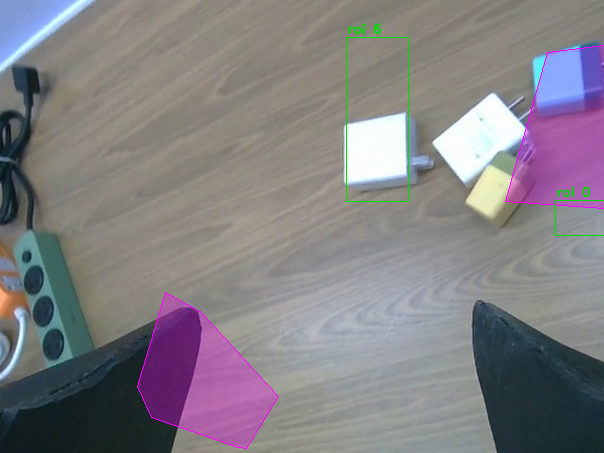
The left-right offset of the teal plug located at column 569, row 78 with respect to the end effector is 6.4 in right.
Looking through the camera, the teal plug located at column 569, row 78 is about 13.2 in away.
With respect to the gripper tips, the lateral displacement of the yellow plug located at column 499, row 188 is 4.3 in right.
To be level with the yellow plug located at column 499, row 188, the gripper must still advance 6.6 in.
